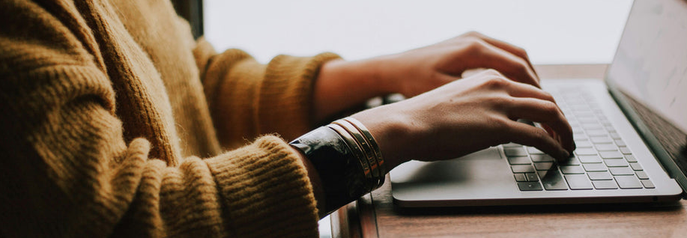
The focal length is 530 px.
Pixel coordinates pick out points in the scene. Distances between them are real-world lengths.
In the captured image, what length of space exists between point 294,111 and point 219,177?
30 centimetres

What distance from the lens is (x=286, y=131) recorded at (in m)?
0.79

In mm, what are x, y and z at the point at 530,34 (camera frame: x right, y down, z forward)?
(439, -200, 1248)

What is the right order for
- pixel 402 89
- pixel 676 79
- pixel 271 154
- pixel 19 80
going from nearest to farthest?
pixel 19 80 < pixel 271 154 < pixel 676 79 < pixel 402 89

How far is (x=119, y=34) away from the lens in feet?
1.87

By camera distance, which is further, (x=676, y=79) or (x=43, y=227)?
(x=676, y=79)

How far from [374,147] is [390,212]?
7cm

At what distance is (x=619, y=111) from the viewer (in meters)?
0.77

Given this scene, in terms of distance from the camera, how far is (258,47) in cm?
133

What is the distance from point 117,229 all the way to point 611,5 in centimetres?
116

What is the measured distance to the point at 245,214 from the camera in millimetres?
471

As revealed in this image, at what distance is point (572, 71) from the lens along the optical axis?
0.98 m

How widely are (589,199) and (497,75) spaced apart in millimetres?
190

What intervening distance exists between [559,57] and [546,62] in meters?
0.06

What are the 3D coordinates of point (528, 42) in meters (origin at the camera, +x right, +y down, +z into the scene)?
(0.44, -0.18, 1.26)

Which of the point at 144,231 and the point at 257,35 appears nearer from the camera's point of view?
the point at 144,231

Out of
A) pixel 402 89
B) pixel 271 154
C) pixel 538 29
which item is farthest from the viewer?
pixel 538 29

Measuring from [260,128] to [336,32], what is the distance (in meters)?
0.53

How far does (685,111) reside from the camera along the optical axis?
59 centimetres

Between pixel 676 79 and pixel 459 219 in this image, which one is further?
pixel 676 79

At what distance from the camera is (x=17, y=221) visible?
426 mm

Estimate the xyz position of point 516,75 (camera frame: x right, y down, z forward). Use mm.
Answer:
(233, -59, 713)

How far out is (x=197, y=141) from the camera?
748mm
